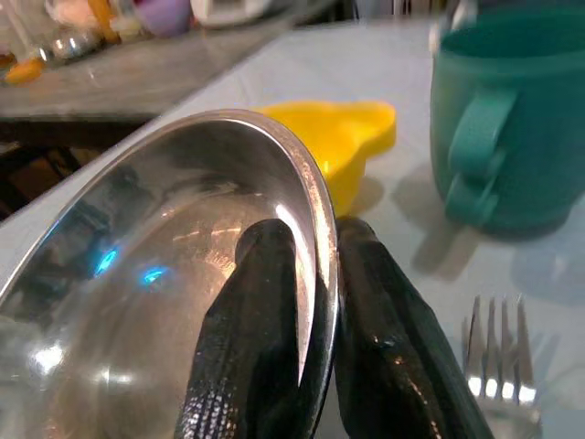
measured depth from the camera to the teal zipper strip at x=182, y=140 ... Teal zipper strip not visible.
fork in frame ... Y.
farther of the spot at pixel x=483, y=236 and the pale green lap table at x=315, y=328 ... No pale green lap table in this image.
